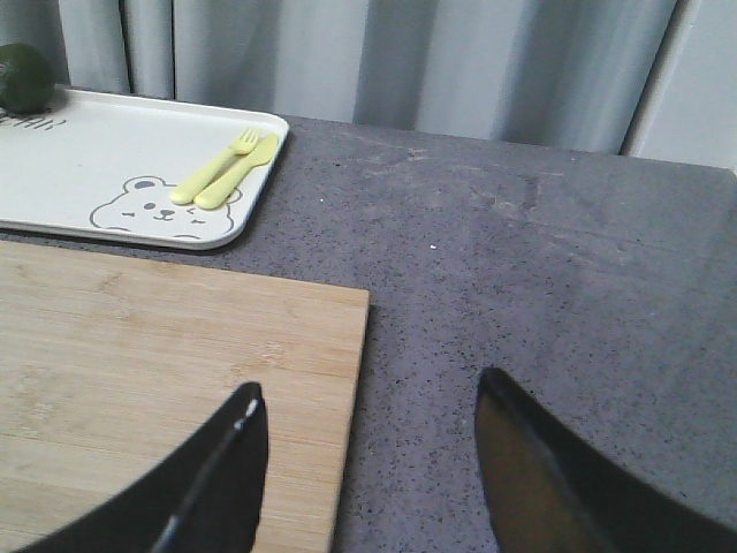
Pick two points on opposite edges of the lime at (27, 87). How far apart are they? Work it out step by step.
Real size: about 6.8 cm
Opposite edges: (27, 45), (27, 112)
Size in pixels = 112 - 45 = 67 px
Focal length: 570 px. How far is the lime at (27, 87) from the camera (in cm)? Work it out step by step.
Depth = focal length * real size / size in pixels = 570 * 6.8 / 67 = 57.9 cm
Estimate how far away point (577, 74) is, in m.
0.659
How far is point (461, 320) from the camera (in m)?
0.409
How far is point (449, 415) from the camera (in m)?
0.337
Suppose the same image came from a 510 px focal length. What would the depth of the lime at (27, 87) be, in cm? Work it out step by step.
Depth = focal length * real size / size in pixels = 510 * 6.8 / 67 = 51.8 cm
